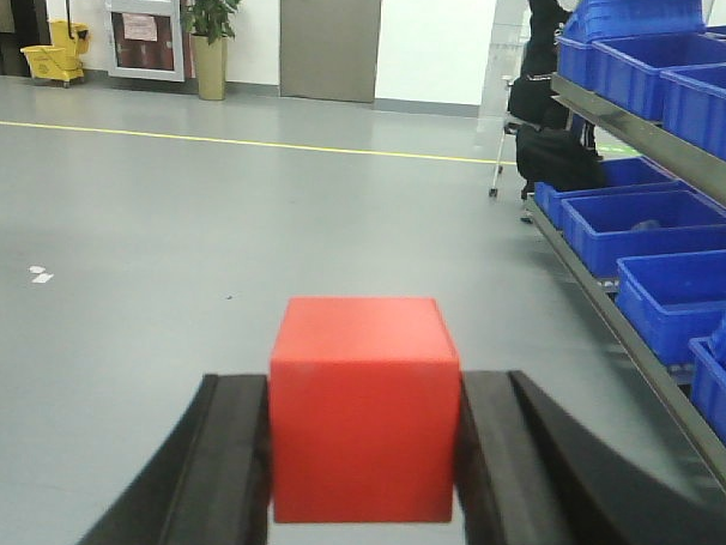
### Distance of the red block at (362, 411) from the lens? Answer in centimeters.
Roughly 10.4cm.

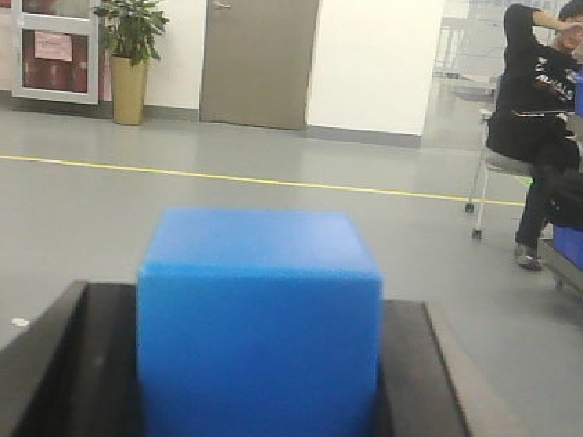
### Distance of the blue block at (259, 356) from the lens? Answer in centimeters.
Roughly 9.3cm.

